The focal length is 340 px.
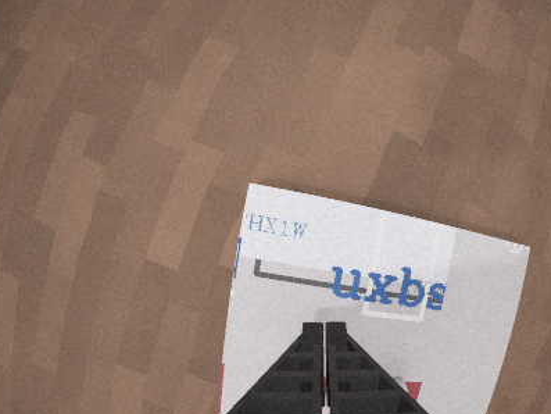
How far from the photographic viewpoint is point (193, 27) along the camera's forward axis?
0.402ft

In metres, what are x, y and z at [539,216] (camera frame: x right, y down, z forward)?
(0.122, 0.000, 0.127)

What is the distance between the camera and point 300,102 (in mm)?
123

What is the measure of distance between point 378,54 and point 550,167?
100 mm

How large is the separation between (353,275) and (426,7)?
123 millimetres

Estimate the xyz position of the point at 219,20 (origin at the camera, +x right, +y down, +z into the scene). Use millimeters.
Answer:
(-24, -74, 123)

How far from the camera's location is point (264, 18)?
124 millimetres

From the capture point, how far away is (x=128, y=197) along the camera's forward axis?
12.0 cm

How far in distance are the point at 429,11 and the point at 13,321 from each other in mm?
226

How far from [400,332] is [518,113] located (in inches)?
4.53

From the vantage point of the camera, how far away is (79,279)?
0.386 ft

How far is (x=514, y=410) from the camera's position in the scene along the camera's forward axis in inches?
4.85

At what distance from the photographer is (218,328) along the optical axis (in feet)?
0.391

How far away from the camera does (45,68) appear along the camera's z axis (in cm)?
11.9
